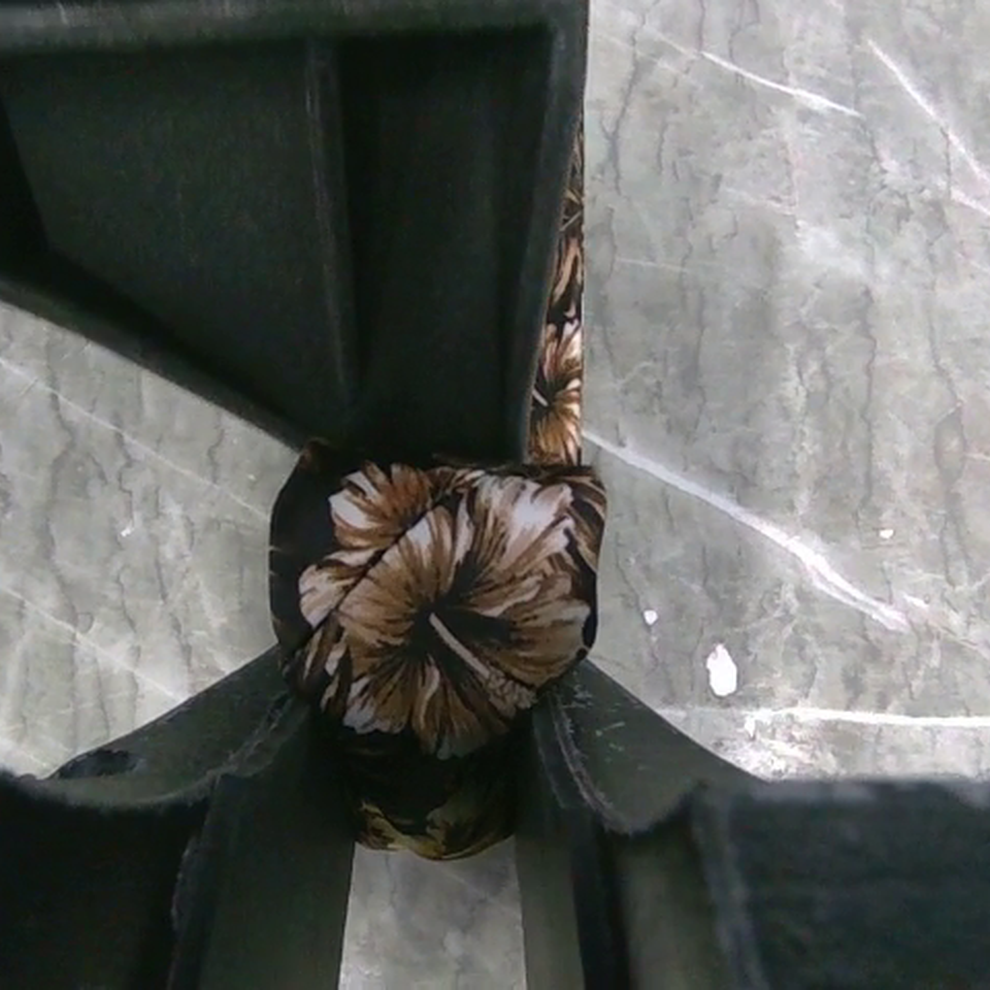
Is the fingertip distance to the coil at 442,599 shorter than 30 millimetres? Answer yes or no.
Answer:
No
